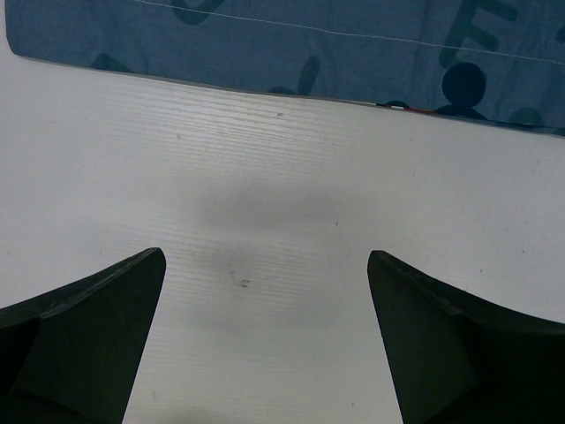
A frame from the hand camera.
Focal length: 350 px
Input: How far does the camera sit from the surface at (167, 342) in metres?
Output: approx. 0.268m
Input: How much distance separates the camera from the surface at (426, 256) in metres?
Output: approx. 0.276m
Input: What's the camera depth reading for the surface at (232, 340) in metres?
Output: approx. 0.272m
Input: Tell me the distance from the viewpoint to the surface at (222, 206). Give it in metres.
Output: approx. 0.256m
